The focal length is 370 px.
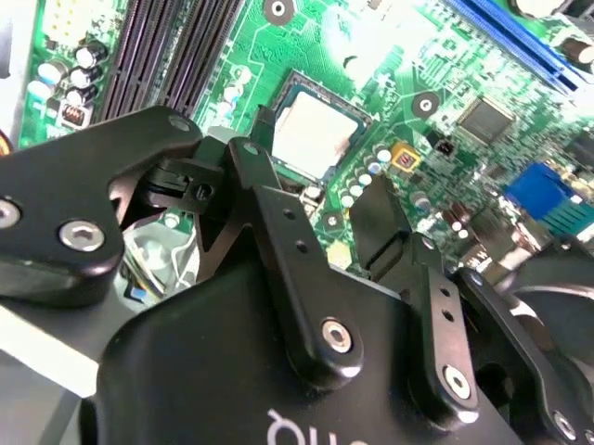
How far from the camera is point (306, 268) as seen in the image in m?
0.08

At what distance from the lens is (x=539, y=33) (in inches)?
5.72

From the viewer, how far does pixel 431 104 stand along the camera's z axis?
6.43 inches

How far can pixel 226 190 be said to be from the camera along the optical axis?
0.359 feet

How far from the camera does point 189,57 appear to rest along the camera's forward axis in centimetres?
14.6

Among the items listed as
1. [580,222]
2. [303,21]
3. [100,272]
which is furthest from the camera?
[580,222]

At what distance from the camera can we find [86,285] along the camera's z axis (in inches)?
2.42

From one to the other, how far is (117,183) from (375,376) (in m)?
0.07

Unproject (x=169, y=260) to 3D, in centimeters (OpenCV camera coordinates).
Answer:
(-7.8, 2.4, 22.8)

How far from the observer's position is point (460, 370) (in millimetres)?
77

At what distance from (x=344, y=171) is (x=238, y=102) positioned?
0.06 meters

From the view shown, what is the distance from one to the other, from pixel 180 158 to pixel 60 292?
4.8 cm

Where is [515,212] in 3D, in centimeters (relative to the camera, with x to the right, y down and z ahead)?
(11.9, -0.4, 19.6)

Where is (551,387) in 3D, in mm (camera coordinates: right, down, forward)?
(68, 44, 96)

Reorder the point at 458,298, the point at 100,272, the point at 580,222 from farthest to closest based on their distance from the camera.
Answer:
the point at 580,222 → the point at 458,298 → the point at 100,272

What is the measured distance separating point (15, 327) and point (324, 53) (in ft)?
0.45

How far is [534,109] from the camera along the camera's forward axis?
0.541ft

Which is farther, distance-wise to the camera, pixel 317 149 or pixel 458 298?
pixel 317 149

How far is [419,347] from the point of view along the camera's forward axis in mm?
79

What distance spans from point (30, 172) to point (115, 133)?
2.5cm

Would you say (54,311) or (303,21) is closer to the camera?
(54,311)

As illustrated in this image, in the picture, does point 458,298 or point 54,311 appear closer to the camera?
point 54,311

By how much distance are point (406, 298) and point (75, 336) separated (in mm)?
77
